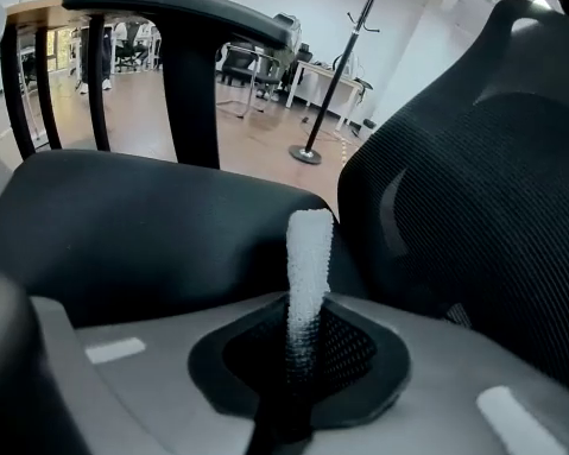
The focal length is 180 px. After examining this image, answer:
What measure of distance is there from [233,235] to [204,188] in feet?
0.21

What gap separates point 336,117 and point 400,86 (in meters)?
1.27

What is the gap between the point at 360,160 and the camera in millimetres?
217

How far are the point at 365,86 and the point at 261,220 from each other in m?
2.90

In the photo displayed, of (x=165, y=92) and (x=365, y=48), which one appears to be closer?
(x=165, y=92)

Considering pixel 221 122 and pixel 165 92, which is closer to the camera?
pixel 165 92

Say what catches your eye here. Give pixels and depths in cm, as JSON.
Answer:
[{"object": "cloth", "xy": [308, 258], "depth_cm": 9.2}]

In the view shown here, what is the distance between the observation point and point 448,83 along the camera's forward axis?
0.378 feet

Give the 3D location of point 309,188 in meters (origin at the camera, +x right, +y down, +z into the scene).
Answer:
(0.153, -0.243, 1.085)

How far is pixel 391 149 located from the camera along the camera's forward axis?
0.17 meters

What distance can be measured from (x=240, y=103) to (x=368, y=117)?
2196 mm

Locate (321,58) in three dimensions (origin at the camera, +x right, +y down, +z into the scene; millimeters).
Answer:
(559, -2900, 2253)

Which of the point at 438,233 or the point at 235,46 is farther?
the point at 235,46

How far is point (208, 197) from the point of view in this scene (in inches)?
6.99

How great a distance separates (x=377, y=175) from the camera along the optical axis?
19.5 centimetres

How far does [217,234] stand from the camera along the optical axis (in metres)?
0.16

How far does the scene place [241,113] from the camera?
1674 mm

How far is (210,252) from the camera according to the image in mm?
149
